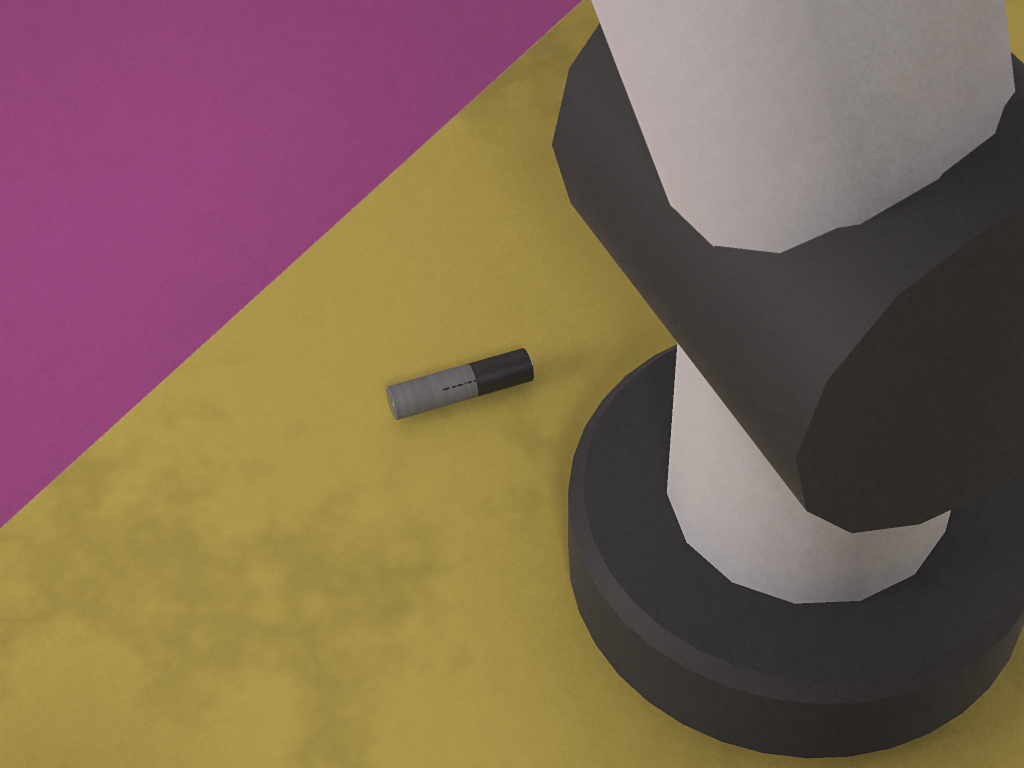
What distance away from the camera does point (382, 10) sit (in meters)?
1.895

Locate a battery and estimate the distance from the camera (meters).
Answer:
(460,383), 0.539 meters

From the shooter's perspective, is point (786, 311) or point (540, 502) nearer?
point (786, 311)

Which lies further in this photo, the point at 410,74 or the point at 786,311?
the point at 410,74

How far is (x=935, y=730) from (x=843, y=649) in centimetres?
4.5

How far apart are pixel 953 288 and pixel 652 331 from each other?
0.225 meters

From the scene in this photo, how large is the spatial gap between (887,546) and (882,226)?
0.123 metres

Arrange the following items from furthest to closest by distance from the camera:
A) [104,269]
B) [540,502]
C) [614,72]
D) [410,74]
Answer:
1. [410,74]
2. [104,269]
3. [540,502]
4. [614,72]

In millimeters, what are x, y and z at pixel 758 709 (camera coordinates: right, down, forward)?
(61, 81, 448)

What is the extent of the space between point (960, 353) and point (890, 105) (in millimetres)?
63

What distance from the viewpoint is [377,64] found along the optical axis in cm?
183.8

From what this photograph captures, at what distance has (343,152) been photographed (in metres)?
1.753

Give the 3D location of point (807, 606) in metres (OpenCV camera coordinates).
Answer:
(0.075, 0.056, 0.455)

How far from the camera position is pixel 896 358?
350 millimetres

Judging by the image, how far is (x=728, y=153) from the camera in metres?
0.333

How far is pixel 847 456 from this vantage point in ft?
1.206

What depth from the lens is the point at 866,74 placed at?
31.2 centimetres

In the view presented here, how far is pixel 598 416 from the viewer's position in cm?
49.8
